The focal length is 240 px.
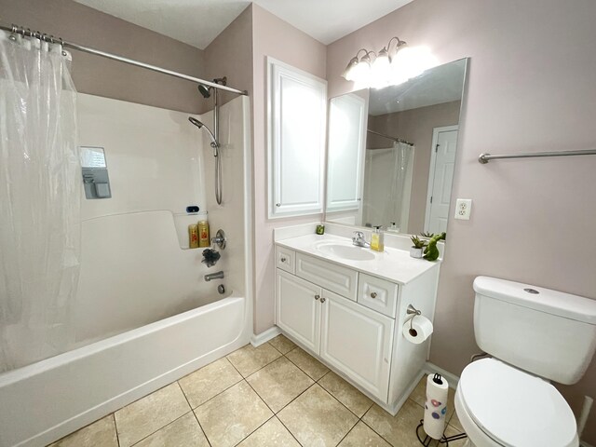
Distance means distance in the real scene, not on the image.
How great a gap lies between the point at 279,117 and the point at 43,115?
1.21 meters

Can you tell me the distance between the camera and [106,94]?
1.70 metres

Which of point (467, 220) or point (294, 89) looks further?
point (294, 89)

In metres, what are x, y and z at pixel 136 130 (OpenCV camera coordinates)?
(-1.22, -0.70, 1.79)

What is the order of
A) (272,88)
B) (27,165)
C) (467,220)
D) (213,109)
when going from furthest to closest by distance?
(213,109) > (272,88) > (467,220) > (27,165)

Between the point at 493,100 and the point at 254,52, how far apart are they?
4.60ft

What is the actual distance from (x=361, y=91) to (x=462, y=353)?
1.87 metres

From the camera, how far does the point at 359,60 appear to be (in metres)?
1.69

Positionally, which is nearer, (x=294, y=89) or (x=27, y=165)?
(x=27, y=165)

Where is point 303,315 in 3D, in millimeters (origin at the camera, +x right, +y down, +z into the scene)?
(36, 644, 1668)

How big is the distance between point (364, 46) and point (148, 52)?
5.43 feet

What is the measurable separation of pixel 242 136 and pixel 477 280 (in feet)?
5.35

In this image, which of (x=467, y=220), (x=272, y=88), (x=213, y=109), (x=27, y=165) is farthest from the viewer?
(x=213, y=109)

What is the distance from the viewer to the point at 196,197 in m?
2.14

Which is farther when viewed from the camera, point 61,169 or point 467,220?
point 467,220

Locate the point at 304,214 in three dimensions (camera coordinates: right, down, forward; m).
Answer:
(0.05, -0.07, 1.97)

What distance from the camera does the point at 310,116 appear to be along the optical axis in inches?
73.4

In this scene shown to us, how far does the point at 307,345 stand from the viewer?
1664 millimetres

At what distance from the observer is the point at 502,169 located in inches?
47.6

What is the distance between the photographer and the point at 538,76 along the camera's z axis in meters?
1.09

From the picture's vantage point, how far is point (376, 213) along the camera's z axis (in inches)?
70.7

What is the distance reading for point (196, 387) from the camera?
1466 mm

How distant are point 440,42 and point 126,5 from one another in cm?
200
